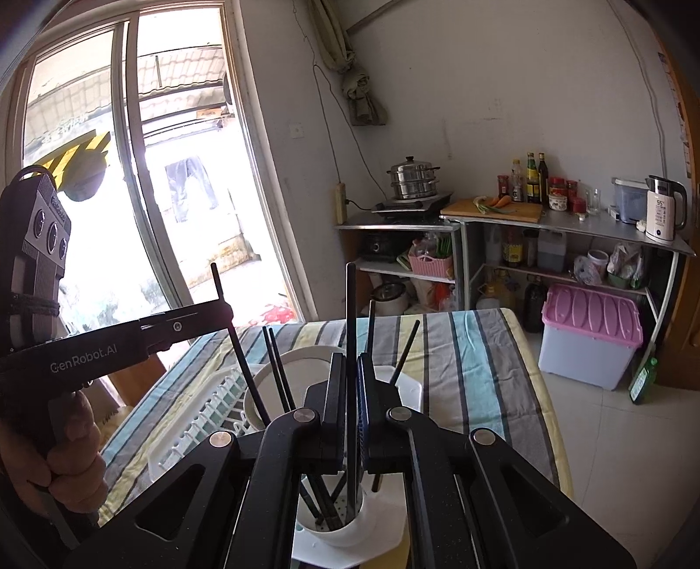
Question: Work out how far point (489, 97) is from the camera's viewpoint. Measure in centimeters. Answer in JSON.
Answer: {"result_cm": 100}

Question: From the camera, how far is point (474, 298)? Measure in centimeters. Answer in JSON.
Answer: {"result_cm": 130}

Question: How far back from the lens is point (494, 198)? Measure in centimeters. Answer in JSON.
Answer: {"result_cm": 122}

Question: From point (494, 198), how far is point (489, 97)? Measure in centimeters. Answer in JSON.
Answer: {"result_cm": 58}

Question: Depth of point (219, 251) from the viewer? Measure in centimeters. Answer in JSON.
Answer: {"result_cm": 317}

